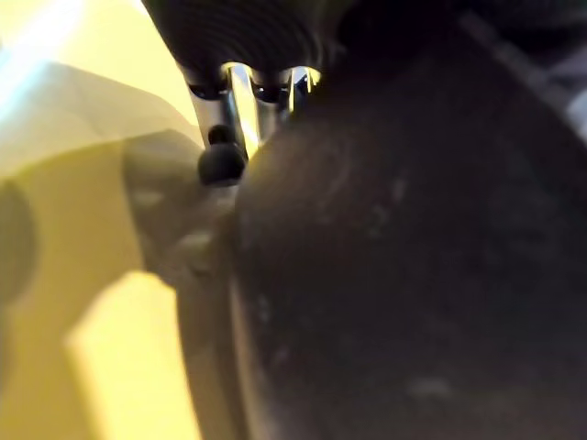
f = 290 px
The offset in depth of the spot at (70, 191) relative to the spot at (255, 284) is 2.8 centimetres.
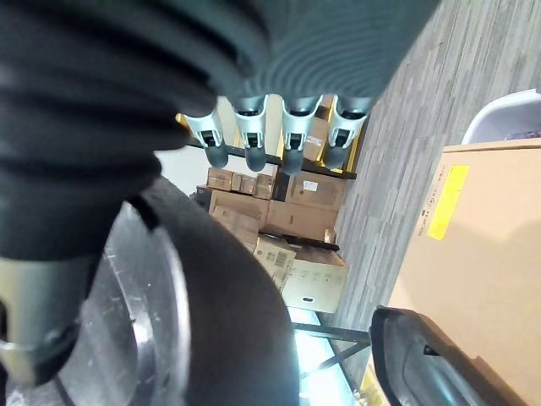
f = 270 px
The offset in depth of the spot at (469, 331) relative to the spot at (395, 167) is -110.5 centimetres.
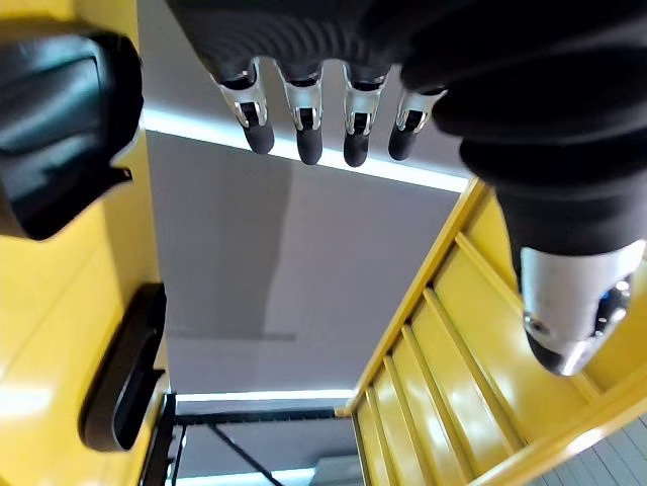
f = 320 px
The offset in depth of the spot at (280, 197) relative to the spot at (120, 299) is 36.9 centimetres.
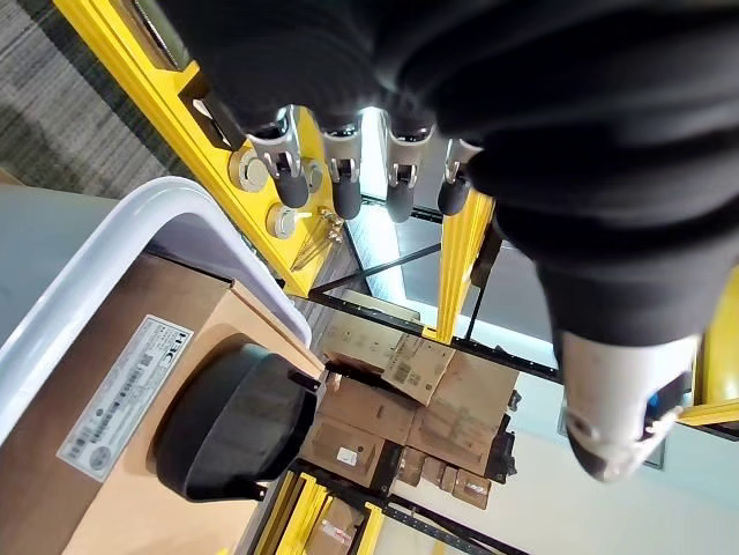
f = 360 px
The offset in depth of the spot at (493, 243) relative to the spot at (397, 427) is -92.4 centimetres.
